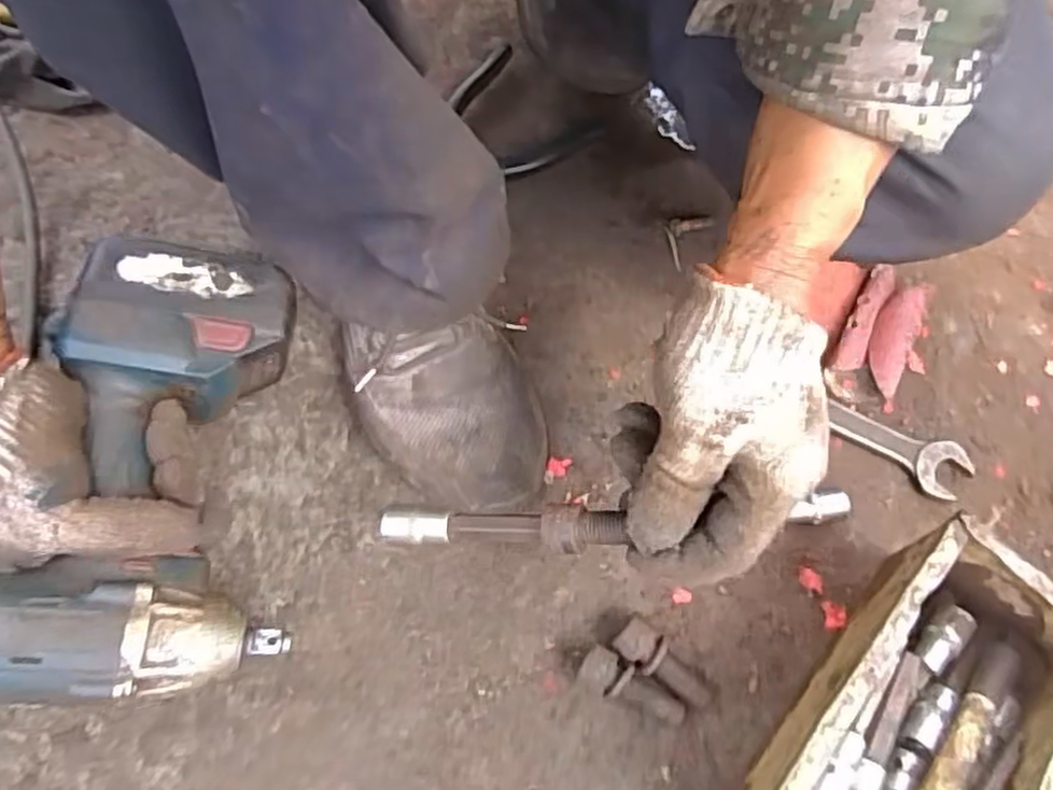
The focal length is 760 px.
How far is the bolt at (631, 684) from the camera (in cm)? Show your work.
Endpoints: (582, 659), (683, 721)
True span ≈ 6.7 cm
Span in the image = √((683 - 582)² + (721 - 659)²) = 119 px
Depth = focal length · true span / span in the image = 760 · 6.7 / 119 = 42.8 cm
